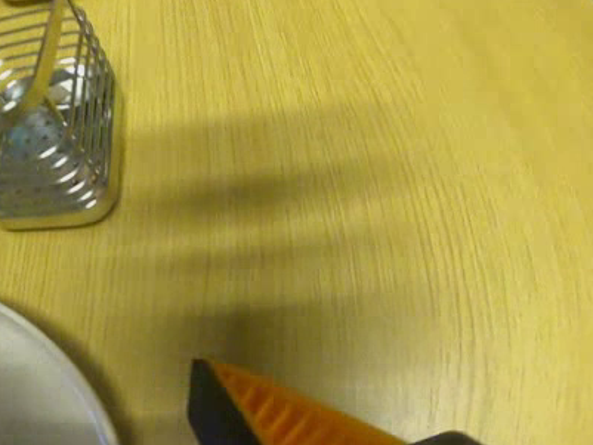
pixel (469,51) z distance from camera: 26 cm.
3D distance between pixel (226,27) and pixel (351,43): 8 cm.
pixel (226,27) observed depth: 27 cm.
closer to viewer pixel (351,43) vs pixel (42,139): Pixel (42,139).
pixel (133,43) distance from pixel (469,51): 21 cm.
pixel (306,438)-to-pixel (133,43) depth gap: 16 cm.
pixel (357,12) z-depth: 27 cm.
